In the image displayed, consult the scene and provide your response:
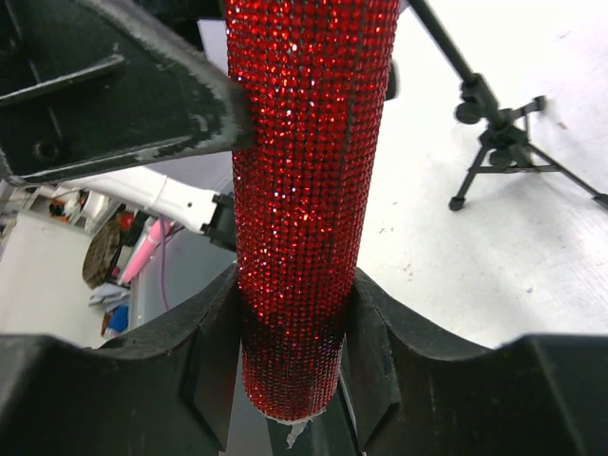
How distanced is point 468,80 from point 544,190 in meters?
0.17

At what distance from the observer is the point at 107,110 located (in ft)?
0.30

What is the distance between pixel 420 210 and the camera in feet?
1.60

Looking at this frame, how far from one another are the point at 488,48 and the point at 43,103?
1.831ft

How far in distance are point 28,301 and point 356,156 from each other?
2888mm

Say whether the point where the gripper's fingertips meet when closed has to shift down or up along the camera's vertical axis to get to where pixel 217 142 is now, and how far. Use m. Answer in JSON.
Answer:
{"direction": "up", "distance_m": 0.036}

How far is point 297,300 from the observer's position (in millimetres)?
105

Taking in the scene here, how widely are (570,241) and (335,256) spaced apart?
14.12 inches

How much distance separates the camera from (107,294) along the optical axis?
238.9 centimetres

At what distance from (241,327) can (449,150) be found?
472mm

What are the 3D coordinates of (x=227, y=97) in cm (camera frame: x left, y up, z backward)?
(1.5, 2.6, -7.4)

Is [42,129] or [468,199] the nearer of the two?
[42,129]

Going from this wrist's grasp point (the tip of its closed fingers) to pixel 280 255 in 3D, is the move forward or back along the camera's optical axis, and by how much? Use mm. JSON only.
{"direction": "back", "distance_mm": 52}

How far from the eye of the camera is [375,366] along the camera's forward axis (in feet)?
0.11

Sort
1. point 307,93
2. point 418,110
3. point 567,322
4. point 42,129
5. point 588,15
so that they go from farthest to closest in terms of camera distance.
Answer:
point 418,110 > point 588,15 > point 567,322 > point 42,129 > point 307,93

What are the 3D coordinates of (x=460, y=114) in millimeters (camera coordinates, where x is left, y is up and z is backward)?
(-131, 93, -307)

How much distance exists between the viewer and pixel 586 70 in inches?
15.92

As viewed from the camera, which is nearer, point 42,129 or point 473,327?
point 42,129

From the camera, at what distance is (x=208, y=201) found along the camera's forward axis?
55.5cm

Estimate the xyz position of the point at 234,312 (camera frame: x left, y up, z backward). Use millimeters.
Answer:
(20, -25, -110)

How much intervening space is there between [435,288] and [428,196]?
12.4 cm

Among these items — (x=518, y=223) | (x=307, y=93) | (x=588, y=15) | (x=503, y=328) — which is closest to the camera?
(x=307, y=93)

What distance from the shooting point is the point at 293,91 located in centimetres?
7.4

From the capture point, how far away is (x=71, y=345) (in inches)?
1.31

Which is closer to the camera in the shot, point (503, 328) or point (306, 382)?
point (306, 382)

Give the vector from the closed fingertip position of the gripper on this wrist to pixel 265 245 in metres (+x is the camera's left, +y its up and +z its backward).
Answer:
(0.006, 0.014, 0.053)

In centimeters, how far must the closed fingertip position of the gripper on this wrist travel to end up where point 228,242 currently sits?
43.0
